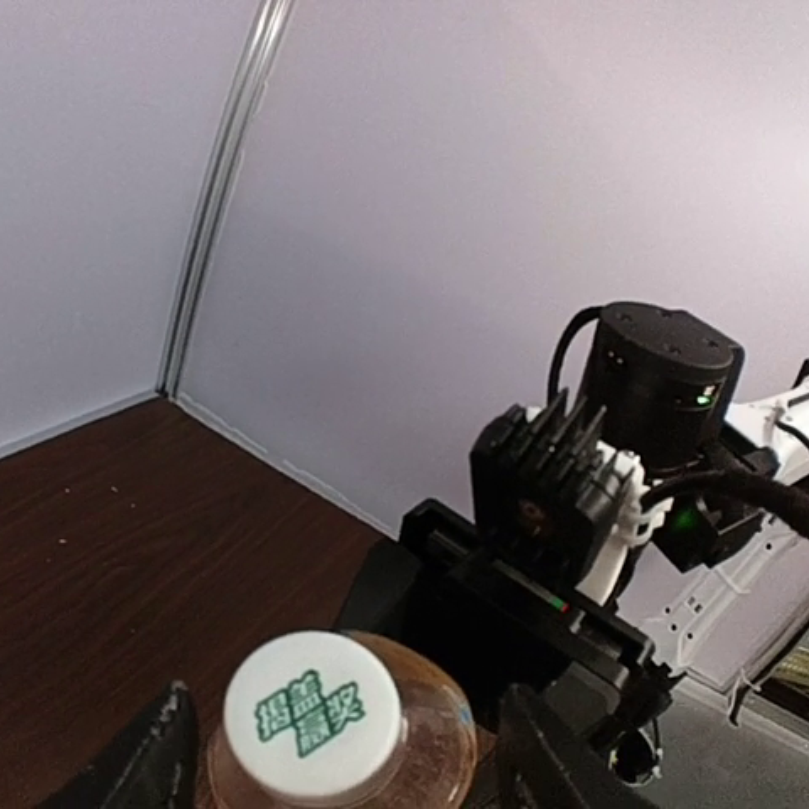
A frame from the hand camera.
[request] sideways and vertical correction to aim the gripper at the white cap?
[reply] 0.5 centimeters left and 1.6 centimeters up to line up with the white cap.
[request] whats the distance to the bottle at (348, 720) from the gripper fingers
[reply] About 2.0 centimeters from the bottle at (348, 720).
[request] Find the depth of the white cap.
[reply] It's roughly 7.7 centimeters from the lens.
